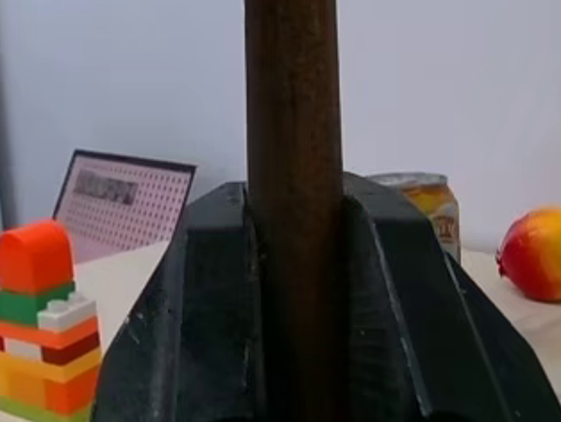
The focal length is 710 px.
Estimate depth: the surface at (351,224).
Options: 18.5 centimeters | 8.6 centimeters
8.6 centimeters
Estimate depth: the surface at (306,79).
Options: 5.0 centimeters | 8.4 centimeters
8.4 centimeters
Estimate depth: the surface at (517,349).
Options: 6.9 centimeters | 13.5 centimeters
6.9 centimeters
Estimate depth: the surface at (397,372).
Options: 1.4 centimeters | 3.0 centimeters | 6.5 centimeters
6.5 centimeters
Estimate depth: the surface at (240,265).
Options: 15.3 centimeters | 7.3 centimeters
7.3 centimeters
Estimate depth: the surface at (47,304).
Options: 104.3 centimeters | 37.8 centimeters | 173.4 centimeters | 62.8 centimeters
37.8 centimeters
